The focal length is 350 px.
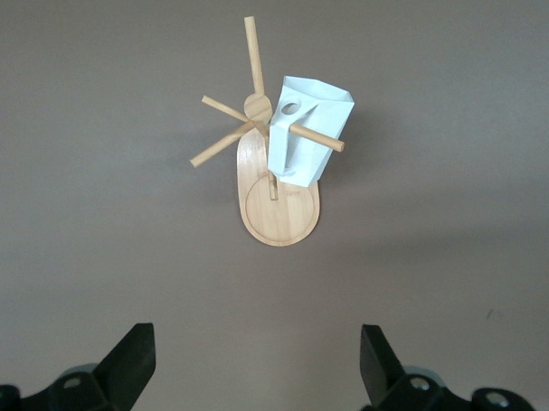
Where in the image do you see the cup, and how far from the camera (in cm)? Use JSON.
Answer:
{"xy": [304, 142], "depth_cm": 36.7}

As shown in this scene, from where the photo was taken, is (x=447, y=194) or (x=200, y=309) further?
(x=200, y=309)

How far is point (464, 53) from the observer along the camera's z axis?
1.892 feet

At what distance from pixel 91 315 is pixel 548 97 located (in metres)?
0.894

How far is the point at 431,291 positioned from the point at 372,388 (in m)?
0.555

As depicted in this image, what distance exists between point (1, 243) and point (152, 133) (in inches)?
13.93

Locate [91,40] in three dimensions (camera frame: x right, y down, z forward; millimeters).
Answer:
(-312, -283, 605)

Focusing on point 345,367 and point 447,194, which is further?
point 345,367

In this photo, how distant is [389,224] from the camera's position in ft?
2.004

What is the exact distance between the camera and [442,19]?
573 millimetres

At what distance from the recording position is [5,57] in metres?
0.615

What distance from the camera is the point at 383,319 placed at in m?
0.629

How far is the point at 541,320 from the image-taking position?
61.3cm

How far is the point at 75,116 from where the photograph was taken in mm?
619

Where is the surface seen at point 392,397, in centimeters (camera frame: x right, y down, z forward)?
(3.4, 5.6, 9.9)

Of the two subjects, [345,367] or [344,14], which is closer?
[344,14]

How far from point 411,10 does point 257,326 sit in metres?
0.606

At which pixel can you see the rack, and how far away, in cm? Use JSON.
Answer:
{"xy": [277, 219], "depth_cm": 61.2}

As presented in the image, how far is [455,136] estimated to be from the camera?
1.938ft
